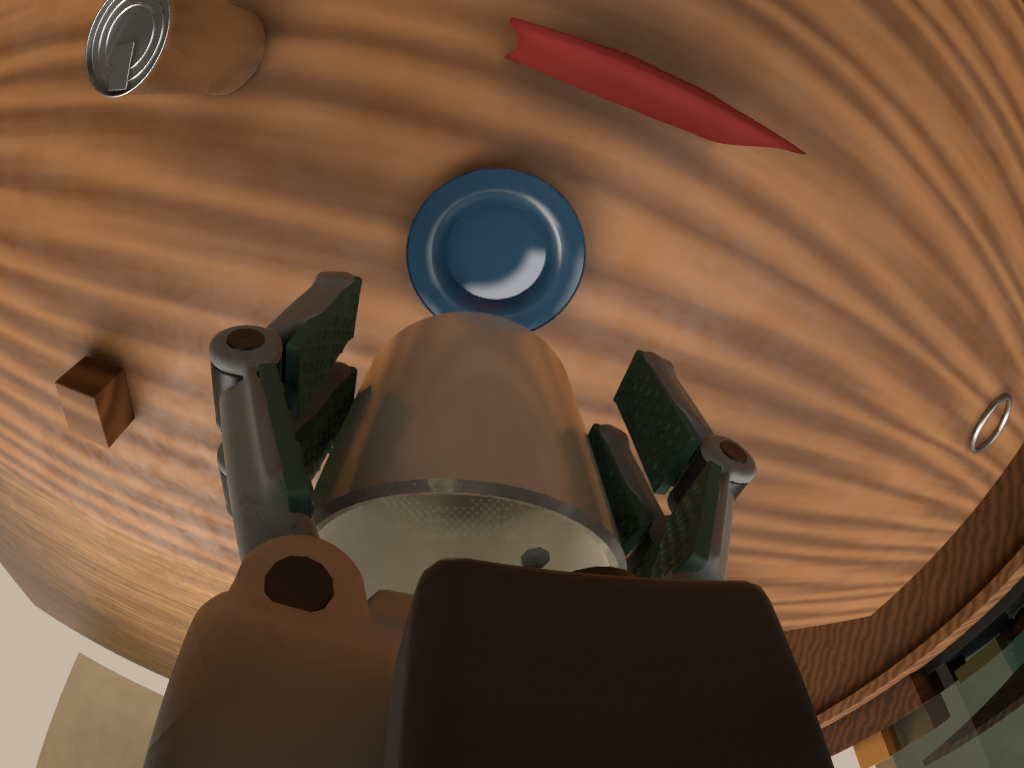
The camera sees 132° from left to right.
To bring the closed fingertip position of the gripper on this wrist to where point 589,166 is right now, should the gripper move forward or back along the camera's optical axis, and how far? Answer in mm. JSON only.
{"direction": "forward", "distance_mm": 111}

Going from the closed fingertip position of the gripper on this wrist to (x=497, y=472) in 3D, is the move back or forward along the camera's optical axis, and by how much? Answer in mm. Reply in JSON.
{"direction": "back", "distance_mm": 53}

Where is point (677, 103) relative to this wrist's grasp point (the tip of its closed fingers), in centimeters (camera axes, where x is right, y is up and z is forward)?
(8.1, 12.6, 2.2)

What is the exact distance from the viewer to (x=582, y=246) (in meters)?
0.26

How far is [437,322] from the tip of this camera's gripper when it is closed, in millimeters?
29

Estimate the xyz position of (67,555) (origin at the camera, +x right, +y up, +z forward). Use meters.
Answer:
(-3.302, -1.274, 1.944)

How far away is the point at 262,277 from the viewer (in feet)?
0.90

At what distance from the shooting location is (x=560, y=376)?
0.14 m

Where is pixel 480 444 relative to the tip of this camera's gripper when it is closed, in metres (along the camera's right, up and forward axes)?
(0.002, -0.008, -0.047)

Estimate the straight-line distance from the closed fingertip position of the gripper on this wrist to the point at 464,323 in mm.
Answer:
24

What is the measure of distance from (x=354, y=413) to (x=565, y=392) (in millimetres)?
61

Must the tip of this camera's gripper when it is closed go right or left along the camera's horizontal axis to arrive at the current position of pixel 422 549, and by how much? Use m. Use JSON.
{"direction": "left", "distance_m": 0.024}

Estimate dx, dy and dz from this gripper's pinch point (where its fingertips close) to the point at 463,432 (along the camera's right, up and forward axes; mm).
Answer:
(-1, -6, -44)

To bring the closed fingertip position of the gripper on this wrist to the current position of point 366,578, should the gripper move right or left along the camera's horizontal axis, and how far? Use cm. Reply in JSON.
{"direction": "left", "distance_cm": 3.7}

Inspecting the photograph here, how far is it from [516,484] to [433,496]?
0.10 metres

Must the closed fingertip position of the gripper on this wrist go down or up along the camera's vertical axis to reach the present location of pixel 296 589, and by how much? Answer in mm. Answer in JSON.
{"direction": "down", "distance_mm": 19}

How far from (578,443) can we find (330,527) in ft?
0.24

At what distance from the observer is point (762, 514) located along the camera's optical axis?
432mm

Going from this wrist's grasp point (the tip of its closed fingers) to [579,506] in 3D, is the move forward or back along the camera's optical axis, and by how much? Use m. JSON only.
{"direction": "back", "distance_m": 0.050}

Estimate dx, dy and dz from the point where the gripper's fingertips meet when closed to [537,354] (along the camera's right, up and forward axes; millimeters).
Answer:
(17, 13, 3)
